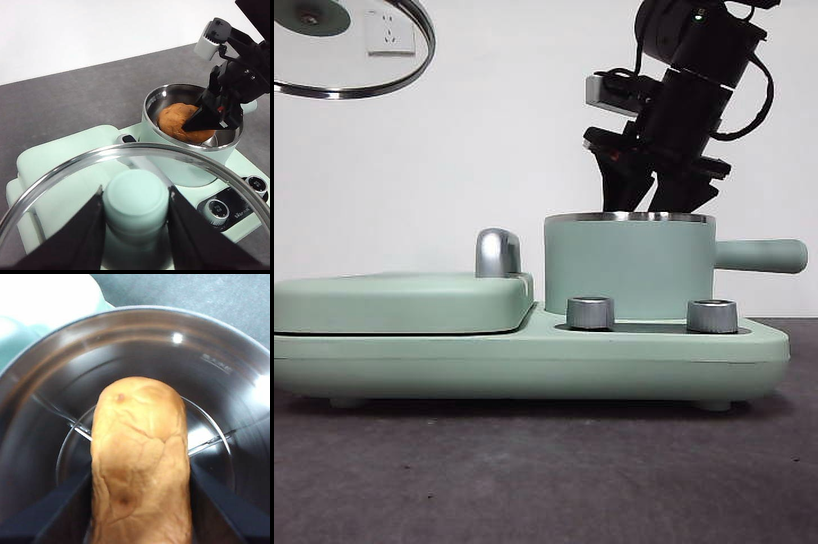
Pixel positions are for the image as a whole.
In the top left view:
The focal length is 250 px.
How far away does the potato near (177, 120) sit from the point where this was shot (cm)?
39.6 centimetres
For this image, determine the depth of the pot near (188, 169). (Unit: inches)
14.6 inches
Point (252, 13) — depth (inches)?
10.8 inches
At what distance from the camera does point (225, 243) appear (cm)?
7.5 centimetres
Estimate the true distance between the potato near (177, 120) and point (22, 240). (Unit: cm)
26.4 centimetres
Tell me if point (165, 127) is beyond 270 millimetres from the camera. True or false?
true
